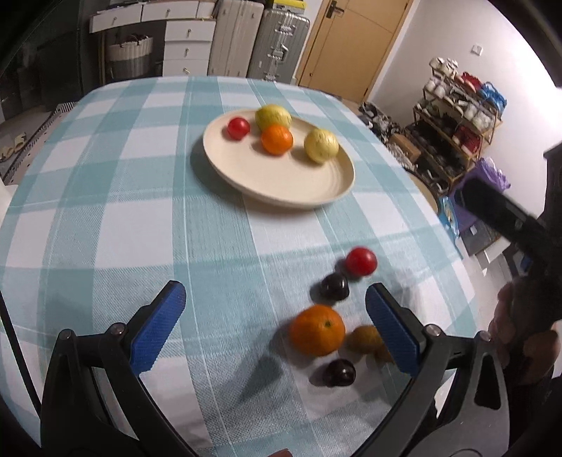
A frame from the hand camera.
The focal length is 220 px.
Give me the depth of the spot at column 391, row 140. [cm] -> 166.5cm, roughly.
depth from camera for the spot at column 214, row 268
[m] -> 0.203m.
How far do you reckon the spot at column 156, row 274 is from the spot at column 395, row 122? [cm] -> Close to 285.3cm.
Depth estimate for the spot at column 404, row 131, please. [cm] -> I'd estimate 178.9cm.
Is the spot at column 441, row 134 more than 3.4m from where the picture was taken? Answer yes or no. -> no
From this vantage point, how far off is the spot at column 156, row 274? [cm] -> 18.1cm.
